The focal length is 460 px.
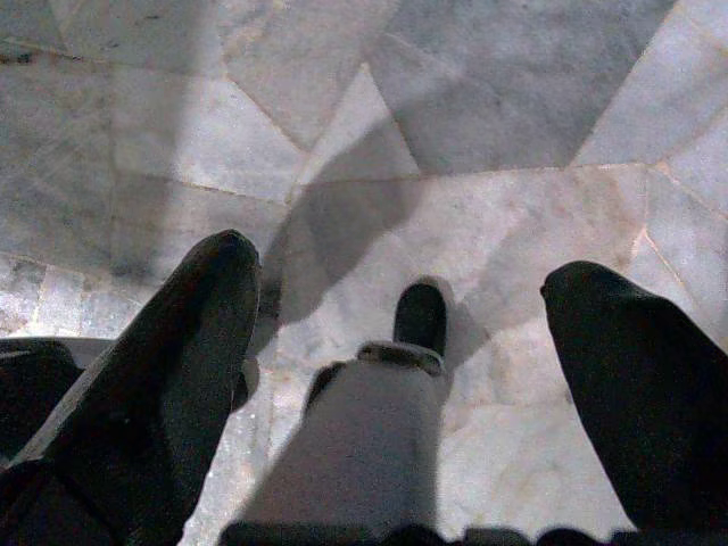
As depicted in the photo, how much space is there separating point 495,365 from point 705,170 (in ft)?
1.235

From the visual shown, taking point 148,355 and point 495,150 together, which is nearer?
point 148,355

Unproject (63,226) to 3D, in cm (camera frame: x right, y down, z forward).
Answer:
(-45.8, -6.4, 70.5)

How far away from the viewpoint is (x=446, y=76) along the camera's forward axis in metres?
0.620

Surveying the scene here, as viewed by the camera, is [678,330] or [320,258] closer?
[678,330]

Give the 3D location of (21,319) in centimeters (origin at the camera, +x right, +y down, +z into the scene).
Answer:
(-53.7, 7.9, 72.5)

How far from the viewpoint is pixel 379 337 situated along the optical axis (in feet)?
2.151

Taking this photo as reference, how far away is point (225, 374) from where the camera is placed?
0.085 metres

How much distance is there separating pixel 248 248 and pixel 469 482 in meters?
0.669

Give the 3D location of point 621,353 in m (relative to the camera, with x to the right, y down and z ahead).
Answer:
(0.042, 0.014, 0.075)

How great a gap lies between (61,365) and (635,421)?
14.93 inches

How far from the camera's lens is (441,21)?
0.617m

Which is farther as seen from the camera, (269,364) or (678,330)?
(269,364)

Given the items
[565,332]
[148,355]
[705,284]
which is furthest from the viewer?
[705,284]

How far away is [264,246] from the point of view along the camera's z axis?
2.182ft

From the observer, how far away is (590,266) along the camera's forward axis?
3.77 inches

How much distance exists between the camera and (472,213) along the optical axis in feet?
2.065

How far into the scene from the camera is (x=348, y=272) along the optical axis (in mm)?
655

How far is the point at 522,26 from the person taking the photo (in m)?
0.608

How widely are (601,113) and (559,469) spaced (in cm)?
48.8

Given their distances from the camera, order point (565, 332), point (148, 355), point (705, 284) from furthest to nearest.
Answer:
point (705, 284), point (565, 332), point (148, 355)

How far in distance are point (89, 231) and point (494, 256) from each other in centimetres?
60.0

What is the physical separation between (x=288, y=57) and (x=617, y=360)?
2.160 feet
